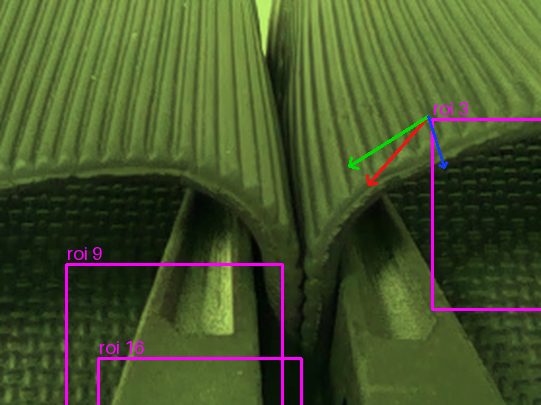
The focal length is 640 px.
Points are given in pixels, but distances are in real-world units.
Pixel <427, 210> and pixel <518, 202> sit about 1.6 centimetres from each other.
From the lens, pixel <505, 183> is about 10.6 centimetres away.
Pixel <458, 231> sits 10.4 centimetres from the camera.
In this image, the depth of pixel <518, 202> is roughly 10.7 centimetres.
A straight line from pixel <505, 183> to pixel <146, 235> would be 5.9 centimetres long.
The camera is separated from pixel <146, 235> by 9.8 centimetres.
